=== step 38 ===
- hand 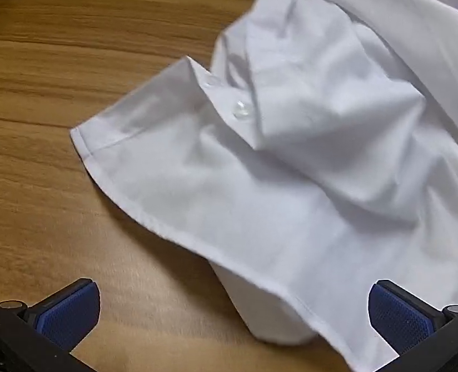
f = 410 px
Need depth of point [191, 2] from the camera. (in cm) Approximately 33.9cm
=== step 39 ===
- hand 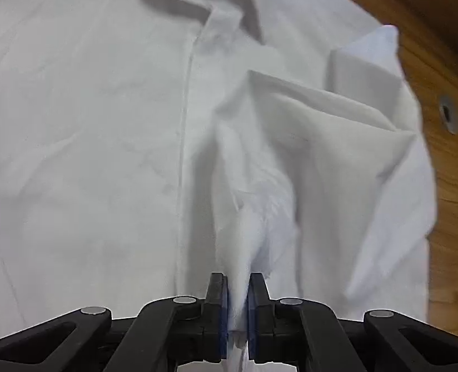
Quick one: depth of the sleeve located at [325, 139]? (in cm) Approximately 25.8cm
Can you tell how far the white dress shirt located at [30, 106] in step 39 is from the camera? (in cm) Approximately 20.2cm
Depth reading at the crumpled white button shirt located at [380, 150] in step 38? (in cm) Approximately 20.0cm
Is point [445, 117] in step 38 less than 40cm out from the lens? Yes
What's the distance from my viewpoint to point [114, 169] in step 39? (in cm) Approximately 22.5cm
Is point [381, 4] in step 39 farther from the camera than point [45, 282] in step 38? Yes
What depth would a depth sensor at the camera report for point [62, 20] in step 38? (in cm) Approximately 31.4cm
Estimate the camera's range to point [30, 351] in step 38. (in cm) Approximately 6.8cm
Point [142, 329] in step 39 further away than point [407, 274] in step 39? No
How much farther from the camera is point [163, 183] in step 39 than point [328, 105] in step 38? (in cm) 4.9cm
